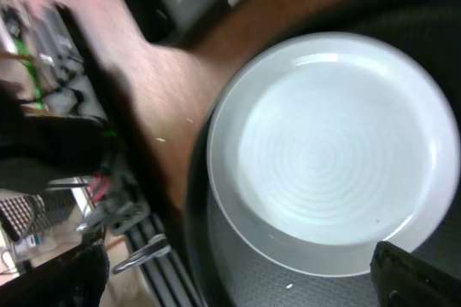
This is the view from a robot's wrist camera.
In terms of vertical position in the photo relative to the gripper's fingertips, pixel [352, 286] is further down.
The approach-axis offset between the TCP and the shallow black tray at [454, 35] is 138 mm.
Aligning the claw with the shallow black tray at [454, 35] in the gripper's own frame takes 151 mm to the right and 66 mm up.
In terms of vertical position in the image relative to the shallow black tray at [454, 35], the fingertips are further down.
